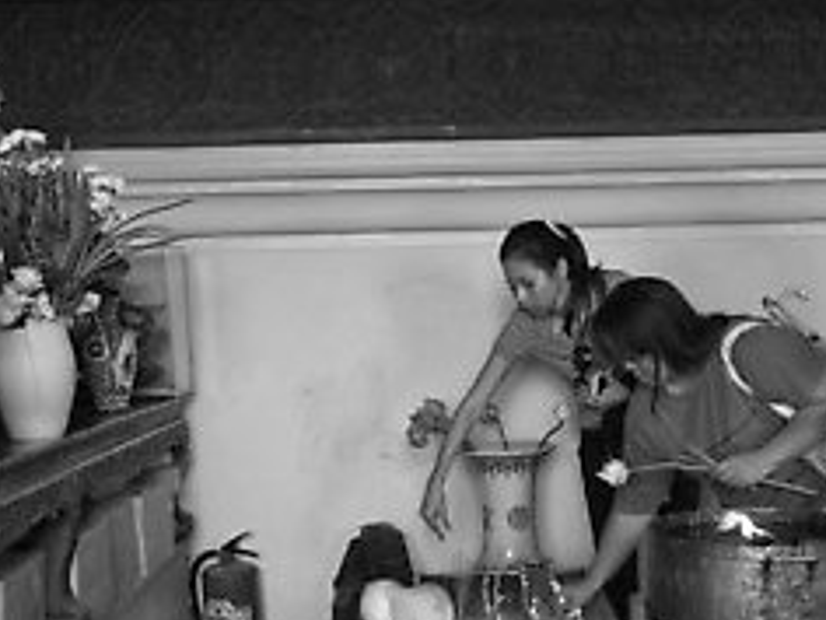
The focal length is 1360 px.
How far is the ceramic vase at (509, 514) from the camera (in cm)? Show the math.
Edges: (504, 442), (504, 571)
Actual span ≈ 31.7 cm
Span in pixels = 571 − 442 = 129 px
Distance = focal length × actual span ÷ span in pixels = 1360 × 31.7 ÷ 129 = 334.2 cm
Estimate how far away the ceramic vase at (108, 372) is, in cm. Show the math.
Edges: (107, 320), (107, 413)
Actual span ≈ 22.4 cm
Span in pixels = 413 − 320 = 93 px
Distance = focal length × actual span ÷ span in pixels = 1360 × 22.4 ÷ 93 = 327.6 cm
